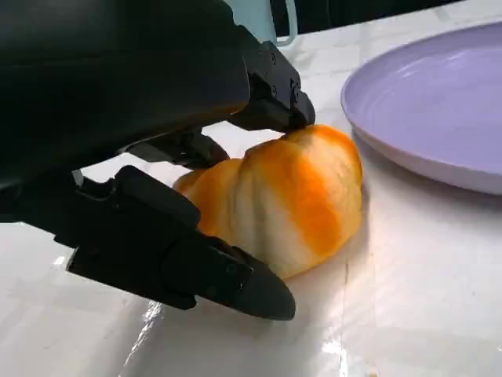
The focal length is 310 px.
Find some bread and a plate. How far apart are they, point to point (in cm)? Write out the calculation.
Bread: at (283, 203), depth ~ 12.6 cm
Plate: at (422, 102), depth ~ 22.3 cm
Offset across the image ~ 13.0 cm
Depth offset = 22.3 - 12.6 = 9.7 cm
Straight-line distance = sqrt(offset across the image**2 + depth offset**2) = sqrt(13.0**2 + 9.7**2) = 16.2 cm
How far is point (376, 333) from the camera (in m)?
0.115
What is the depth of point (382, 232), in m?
0.150
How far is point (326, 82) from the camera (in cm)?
31.0
